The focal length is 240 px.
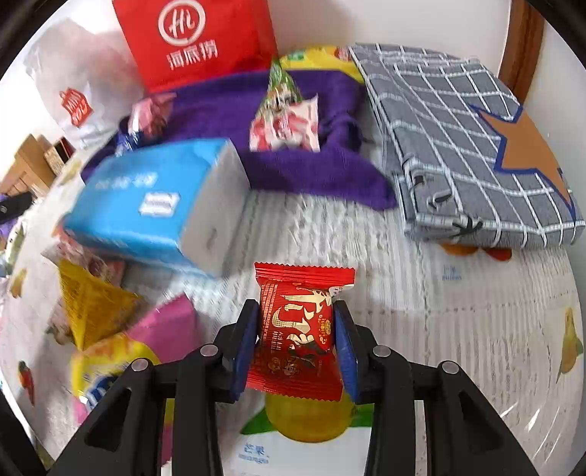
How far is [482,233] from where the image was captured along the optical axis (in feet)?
0.40

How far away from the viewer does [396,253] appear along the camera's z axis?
15.0 cm

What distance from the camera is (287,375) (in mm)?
93

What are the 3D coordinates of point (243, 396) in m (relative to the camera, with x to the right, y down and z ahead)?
(-0.029, 0.091, 0.111)

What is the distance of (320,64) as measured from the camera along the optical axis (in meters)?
0.27

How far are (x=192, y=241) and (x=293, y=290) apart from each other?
60mm

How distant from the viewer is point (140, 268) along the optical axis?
0.543 ft

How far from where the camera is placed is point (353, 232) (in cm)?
16.2

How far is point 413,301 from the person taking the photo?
5.17 inches

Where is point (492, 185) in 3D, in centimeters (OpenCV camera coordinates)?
(17.1, -4.8, 14.4)

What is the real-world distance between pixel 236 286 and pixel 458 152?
8.47 inches

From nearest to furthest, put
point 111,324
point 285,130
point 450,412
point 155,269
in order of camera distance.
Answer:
1. point 450,412
2. point 111,324
3. point 155,269
4. point 285,130

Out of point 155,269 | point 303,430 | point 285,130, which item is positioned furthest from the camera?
point 285,130

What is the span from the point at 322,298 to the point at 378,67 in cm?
25.8

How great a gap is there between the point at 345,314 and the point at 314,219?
0.09 m

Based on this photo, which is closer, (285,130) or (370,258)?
(370,258)

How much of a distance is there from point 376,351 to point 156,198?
0.14 metres

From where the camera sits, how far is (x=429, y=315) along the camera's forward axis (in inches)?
4.90

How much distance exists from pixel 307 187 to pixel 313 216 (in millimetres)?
23

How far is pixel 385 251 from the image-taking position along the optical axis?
0.15 meters

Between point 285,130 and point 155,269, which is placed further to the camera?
point 285,130

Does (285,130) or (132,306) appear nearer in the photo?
(132,306)

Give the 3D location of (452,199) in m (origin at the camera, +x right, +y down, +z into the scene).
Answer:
(0.104, -0.026, 0.127)
